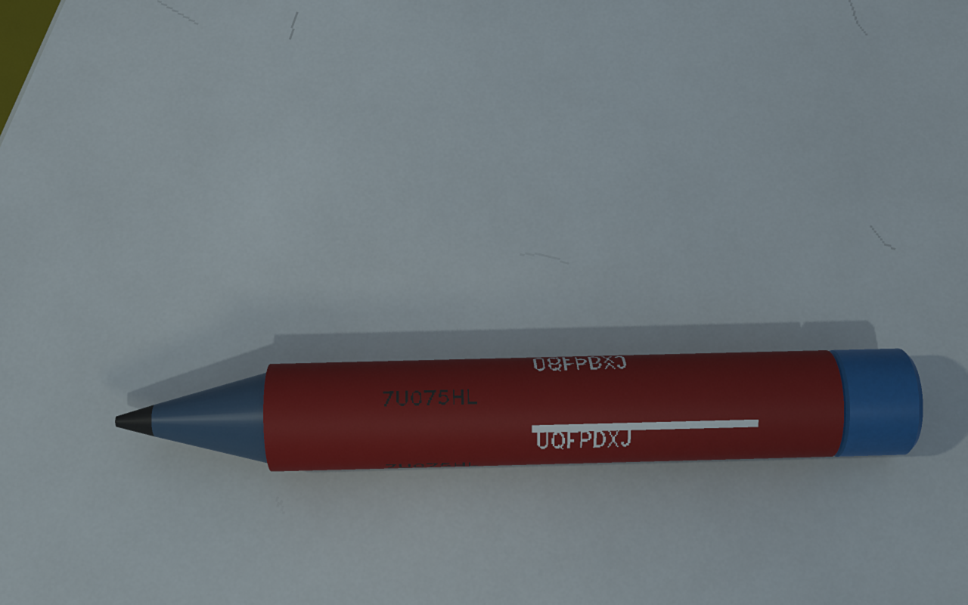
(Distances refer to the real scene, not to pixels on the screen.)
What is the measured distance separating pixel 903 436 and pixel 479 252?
0.083m

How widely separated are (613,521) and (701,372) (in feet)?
0.102

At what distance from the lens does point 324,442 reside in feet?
0.699

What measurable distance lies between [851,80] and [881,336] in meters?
0.055

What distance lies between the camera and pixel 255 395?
0.215m

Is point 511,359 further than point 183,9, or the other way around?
point 183,9

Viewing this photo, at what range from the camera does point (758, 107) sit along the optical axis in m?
0.256

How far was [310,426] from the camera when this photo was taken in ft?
0.697

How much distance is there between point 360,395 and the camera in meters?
0.213

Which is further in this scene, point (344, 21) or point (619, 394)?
point (344, 21)

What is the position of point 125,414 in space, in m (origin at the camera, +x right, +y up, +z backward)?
(-0.061, -0.019, -0.220)

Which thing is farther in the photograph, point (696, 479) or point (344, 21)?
point (344, 21)

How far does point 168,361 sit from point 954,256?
0.148 meters

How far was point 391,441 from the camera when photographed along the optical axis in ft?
0.700

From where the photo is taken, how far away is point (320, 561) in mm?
221

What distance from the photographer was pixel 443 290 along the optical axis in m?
0.241

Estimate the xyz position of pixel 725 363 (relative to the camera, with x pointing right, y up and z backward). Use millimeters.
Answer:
(41, -10, -218)

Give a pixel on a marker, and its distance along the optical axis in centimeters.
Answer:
[553, 410], 21.3 centimeters
